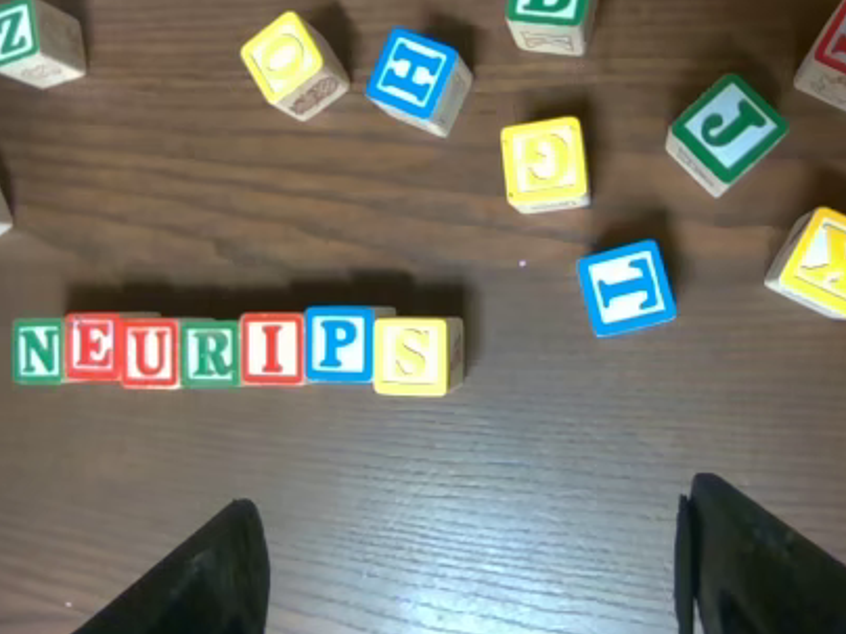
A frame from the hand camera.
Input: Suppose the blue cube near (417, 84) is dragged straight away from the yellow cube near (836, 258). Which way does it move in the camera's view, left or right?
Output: Left.
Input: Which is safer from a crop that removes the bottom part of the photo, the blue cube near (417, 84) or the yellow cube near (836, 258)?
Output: The blue cube.
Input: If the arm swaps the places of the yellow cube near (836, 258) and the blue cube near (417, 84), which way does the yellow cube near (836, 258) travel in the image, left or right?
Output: Left.
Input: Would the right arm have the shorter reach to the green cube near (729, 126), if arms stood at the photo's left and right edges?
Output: Yes.
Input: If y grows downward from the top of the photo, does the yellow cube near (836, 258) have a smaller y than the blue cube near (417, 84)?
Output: No.
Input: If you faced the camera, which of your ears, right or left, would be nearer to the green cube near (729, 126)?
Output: Left.
